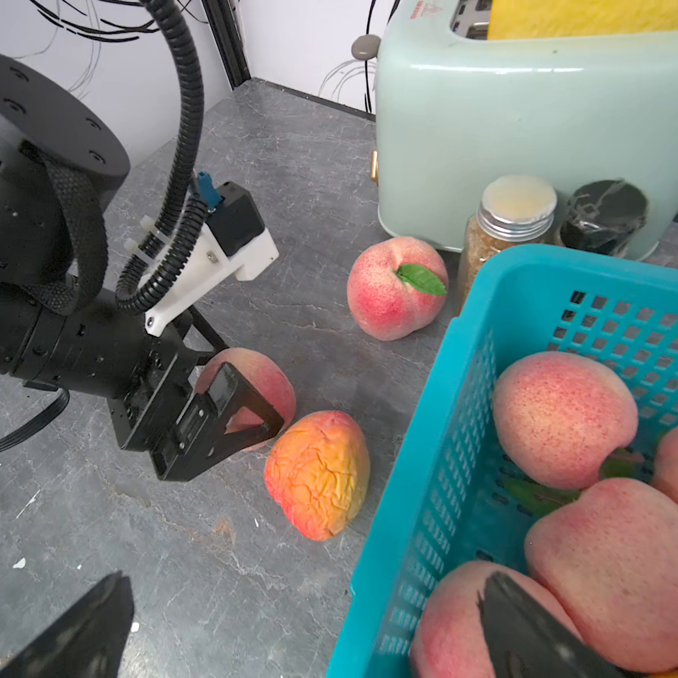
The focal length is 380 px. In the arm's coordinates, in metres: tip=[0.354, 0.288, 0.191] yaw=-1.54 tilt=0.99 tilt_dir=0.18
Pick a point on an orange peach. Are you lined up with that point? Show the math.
Orange peach: at (319, 460)
Going straight down, the gripper lands at: (369, 560)
Gap right in the picture ≈ -0.022 m
Gap up in the picture ≈ 0.049 m
Picture right, in the arm's axes = (cos(yaw), sin(yaw)) = (cos(-1.54), sin(-1.54)) = (0.031, -1.000)
Picture up, in the arm's axes = (-sin(yaw), cos(yaw)) = (1.000, 0.031)
Move = gap right · picture right + gap up · picture up = -0.022 · (0.031, -1.000) + 0.049 · (1.000, 0.031) = (0.048, 0.024) m
Goal = tip + move = (0.354, 0.288) + (0.048, 0.024) = (0.402, 0.312) m
Length of the move = √(0.048² + 0.024²) = 0.054 m
Lined up (within 0.02 m)? 0.054 ≥ 0.02, so no
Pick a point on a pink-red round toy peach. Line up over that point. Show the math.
Pink-red round toy peach: at (398, 281)
Going straight down, the gripper lands at: (369, 560)
Gap right in the picture ≈ 0.037 m
Gap up in the picture ≈ 0.170 m
Picture right, in the arm's axes = (cos(yaw), sin(yaw)) = (cos(-1.54), sin(-1.54)) = (0.031, -1.000)
Picture up, in the arm's axes = (-sin(yaw), cos(yaw)) = (1.000, 0.031)
Move = gap right · picture right + gap up · picture up = 0.037 · (0.031, -1.000) + 0.170 · (1.000, 0.031) = (0.171, -0.032) m
Goal = tip + move = (0.354, 0.288) + (0.171, -0.032) = (0.525, 0.256) m
Length of the move = √(0.171² + (-0.032)²) = 0.174 m
Lined up to begin with (within 0.02 m)? 0.174 ≥ 0.02, so no
